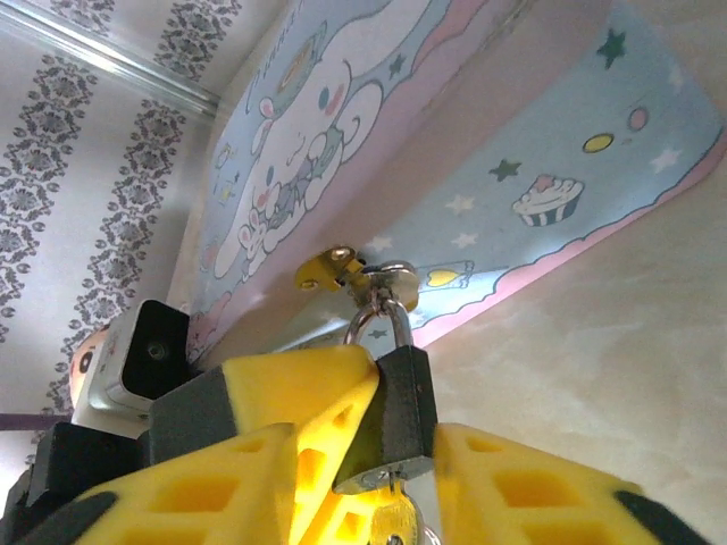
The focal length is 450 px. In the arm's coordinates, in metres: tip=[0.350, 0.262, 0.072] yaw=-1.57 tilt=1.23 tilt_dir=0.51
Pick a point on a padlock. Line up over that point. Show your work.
Padlock: at (403, 409)
Spot straight below the gripper: (399, 449)
Gap right in the picture ≈ 0.000 m
Gap up in the picture ≈ 0.009 m
Picture right, in the arm's axes = (cos(yaw), sin(yaw)) = (cos(-1.57), sin(-1.57)) = (0.001, -1.000)
Picture up, in the arm's axes = (-sin(yaw), cos(yaw)) = (1.000, 0.001)
Move = gap right * picture right + gap up * picture up = 0.000 * (0.001, -1.000) + 0.009 * (1.000, 0.001) = (0.009, 0.000) m
Goal = tip + move = (0.350, 0.262) + (0.009, 0.000) = (0.359, 0.262) m
Distance to move = sqrt(0.009^2 + 0.000^2) = 0.009 m
Lined up before the move (within 0.02 m)? 0.009 < 0.02, so yes
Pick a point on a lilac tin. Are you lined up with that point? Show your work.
Lilac tin: at (477, 147)
Spot straight below the gripper: (399, 449)
Gap right in the picture ≈ 0.039 m
Gap up in the picture ≈ 0.054 m
Picture right, in the arm's axes = (cos(yaw), sin(yaw)) = (cos(-1.57), sin(-1.57)) = (0.001, -1.000)
Picture up, in the arm's axes = (-sin(yaw), cos(yaw)) = (1.000, 0.001)
Move = gap right * picture right + gap up * picture up = 0.039 * (0.001, -1.000) + 0.054 * (1.000, 0.001) = (0.054, -0.039) m
Goal = tip + move = (0.350, 0.262) + (0.054, -0.039) = (0.404, 0.223) m
Distance to move = sqrt(0.054^2 + (-0.039)^2) = 0.067 m
Lined up (within 0.02 m)? 0.067 >= 0.02, so no
